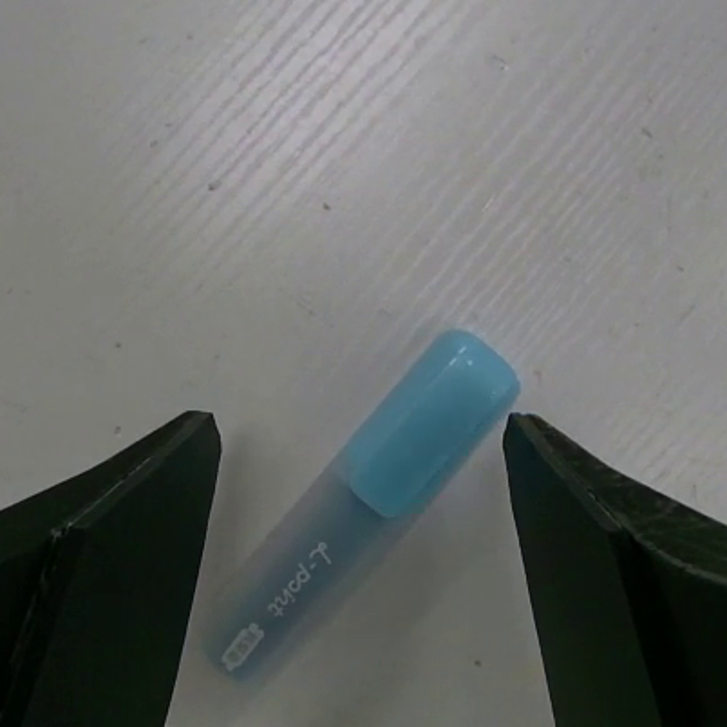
Prompt: What is the lateral distance, with direction, from the gripper tips to the blue cap at [460, 389]?
Response: right 23 mm

Prompt: fingertips to the blue cap at [460, 389], forward component along the tool axis only?
Response: 14 mm

